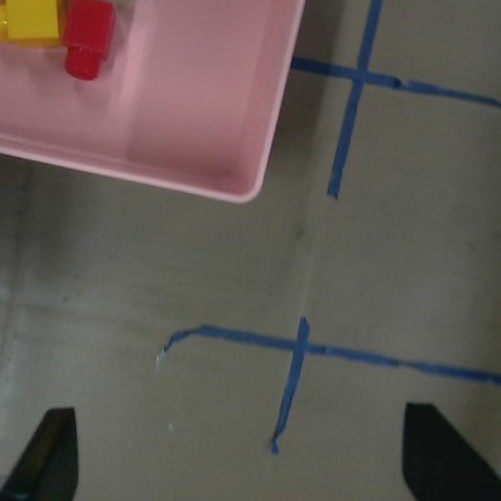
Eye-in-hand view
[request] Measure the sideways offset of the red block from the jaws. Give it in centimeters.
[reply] 9.2 centimetres to the left
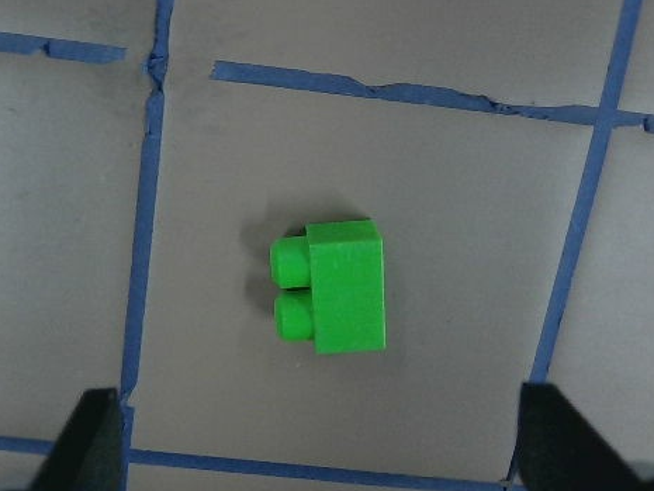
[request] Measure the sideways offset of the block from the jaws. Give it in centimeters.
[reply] 1.9 centimetres to the right
